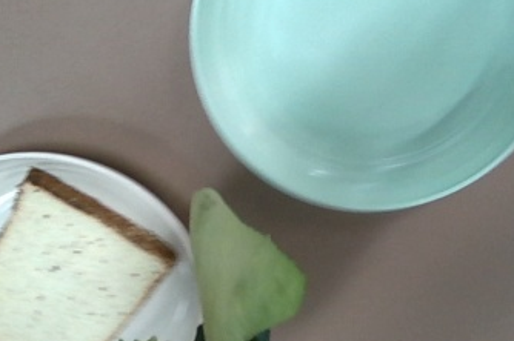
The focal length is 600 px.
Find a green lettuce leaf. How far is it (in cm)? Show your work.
Pixel: (251, 288)
Opposite edges: (199, 289), (302, 274)
Size in pixels = sqrt((302 - 199)^2 + (289 - 274)^2) = 104 px
Actual size: about 2.7 cm
Distance from the camera = focal length * actual size / size in pixels = 600 * 2.7 / 104 = 15.6 cm
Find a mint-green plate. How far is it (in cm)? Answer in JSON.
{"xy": [385, 0], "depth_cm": 32.7}
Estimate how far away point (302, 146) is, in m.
0.35
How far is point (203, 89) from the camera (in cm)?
32.5
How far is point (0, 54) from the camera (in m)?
0.35
